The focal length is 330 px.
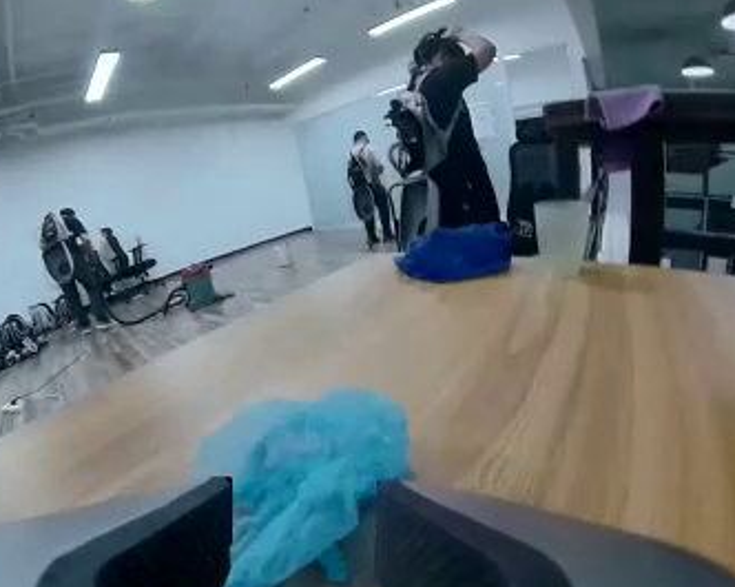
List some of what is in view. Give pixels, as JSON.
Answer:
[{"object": "trash", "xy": [308, 475]}]

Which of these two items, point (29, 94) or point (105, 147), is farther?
point (105, 147)

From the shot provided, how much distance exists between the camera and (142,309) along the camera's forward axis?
3561 mm

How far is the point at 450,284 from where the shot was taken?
1.679ft

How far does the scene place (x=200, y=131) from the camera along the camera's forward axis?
5247 mm

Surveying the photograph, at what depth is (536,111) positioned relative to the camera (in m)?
4.380

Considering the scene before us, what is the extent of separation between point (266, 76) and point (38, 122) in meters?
4.050

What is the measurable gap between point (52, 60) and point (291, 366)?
536.1cm

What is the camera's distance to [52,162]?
3.430m

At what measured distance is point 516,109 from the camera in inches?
178.19

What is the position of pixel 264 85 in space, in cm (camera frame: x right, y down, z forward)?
(-177.8, -397.4, 559.5)

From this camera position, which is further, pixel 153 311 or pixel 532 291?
pixel 153 311

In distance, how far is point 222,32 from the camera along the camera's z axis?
13.053 ft

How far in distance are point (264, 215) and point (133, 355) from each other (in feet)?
15.131

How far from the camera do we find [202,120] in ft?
17.249

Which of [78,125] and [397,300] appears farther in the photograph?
[78,125]

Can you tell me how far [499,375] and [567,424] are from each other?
2.98 inches

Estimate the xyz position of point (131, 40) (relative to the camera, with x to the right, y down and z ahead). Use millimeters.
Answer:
(-2911, -3487, 3182)
